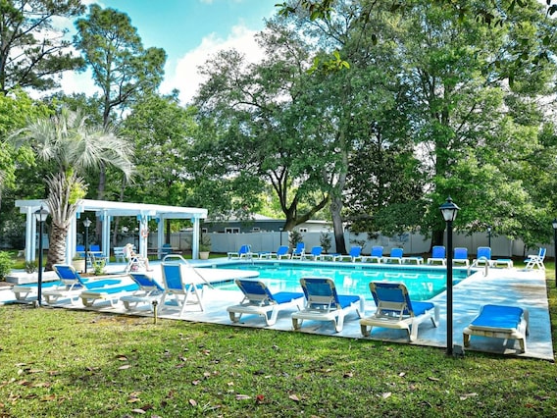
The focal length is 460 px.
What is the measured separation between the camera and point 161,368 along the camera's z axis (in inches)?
208

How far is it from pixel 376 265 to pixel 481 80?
9.74 meters

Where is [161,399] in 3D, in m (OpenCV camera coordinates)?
(-1.08, 1.76, 4.32)

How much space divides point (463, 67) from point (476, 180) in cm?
523

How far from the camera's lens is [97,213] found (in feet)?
74.1

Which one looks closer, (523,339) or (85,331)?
(523,339)

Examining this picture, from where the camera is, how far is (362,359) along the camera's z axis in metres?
5.59

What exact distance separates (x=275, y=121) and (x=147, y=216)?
375 inches

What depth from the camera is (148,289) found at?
9331 mm

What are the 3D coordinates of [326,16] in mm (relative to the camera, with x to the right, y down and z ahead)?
(483, -1956, 4702)

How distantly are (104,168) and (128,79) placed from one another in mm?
6496

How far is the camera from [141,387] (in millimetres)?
4663

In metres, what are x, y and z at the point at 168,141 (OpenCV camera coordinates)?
(-7.23, -4.41, 30.60)

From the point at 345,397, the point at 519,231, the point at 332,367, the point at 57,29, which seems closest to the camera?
the point at 345,397

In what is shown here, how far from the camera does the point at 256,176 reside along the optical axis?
28.2 m

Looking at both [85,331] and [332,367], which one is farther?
[85,331]

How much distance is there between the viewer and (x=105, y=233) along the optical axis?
21975mm

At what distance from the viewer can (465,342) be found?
602cm

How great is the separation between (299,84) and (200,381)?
70.9 ft

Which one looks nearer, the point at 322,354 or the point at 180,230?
the point at 322,354

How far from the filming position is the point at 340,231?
26056 millimetres

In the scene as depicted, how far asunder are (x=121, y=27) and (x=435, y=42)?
19868 millimetres

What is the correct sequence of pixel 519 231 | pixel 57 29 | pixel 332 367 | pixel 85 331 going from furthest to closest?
pixel 57 29, pixel 519 231, pixel 85 331, pixel 332 367
